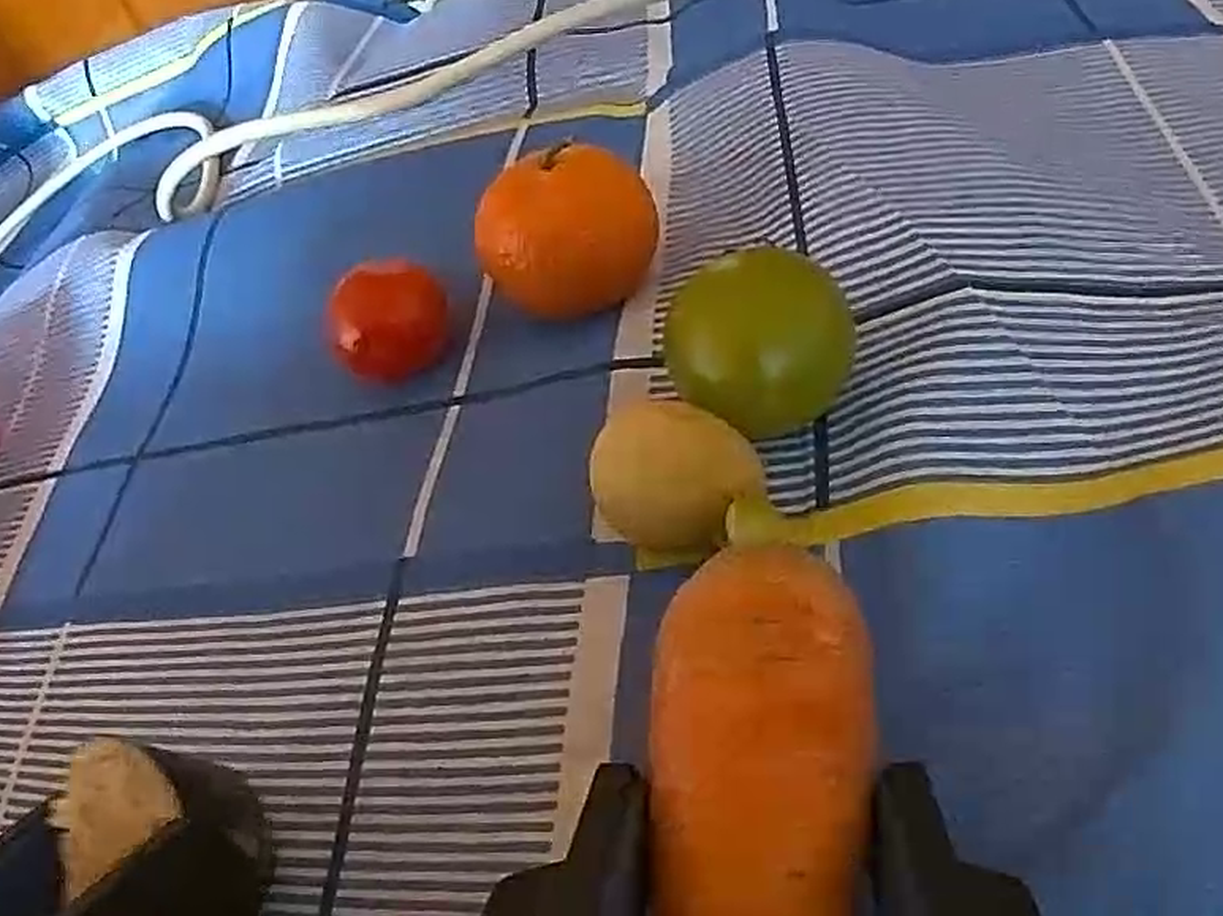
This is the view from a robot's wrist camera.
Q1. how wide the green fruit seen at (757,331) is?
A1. 1.3 in

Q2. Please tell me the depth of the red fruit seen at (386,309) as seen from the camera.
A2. 7.7 in

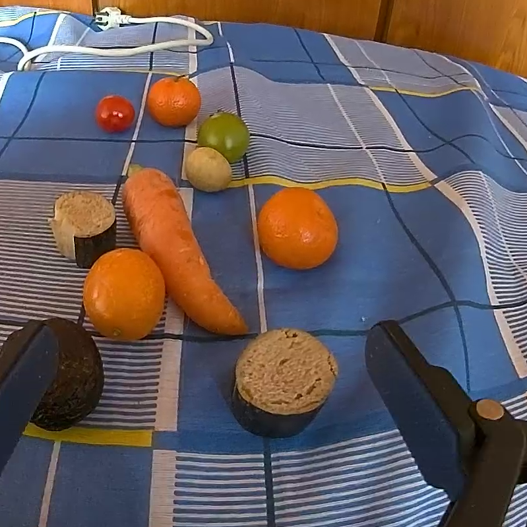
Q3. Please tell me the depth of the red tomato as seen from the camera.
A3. 10.9 in

